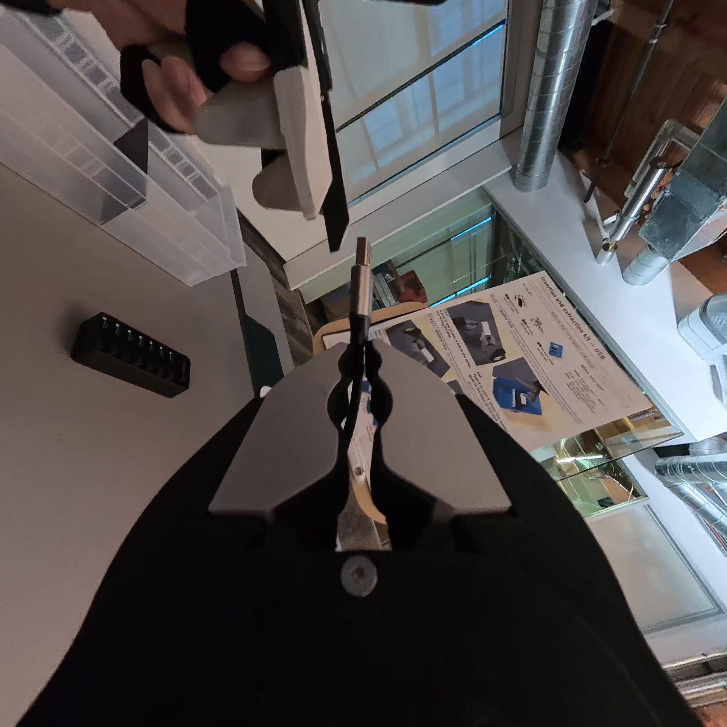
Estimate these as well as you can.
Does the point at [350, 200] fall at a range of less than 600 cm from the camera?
yes
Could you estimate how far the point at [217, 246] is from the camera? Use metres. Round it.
0.43 m
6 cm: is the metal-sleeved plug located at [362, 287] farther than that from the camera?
yes
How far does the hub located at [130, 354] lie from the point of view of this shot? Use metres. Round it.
0.31 m
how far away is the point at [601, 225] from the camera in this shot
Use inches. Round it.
108 in
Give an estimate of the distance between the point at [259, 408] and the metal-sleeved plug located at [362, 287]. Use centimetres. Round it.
6 cm
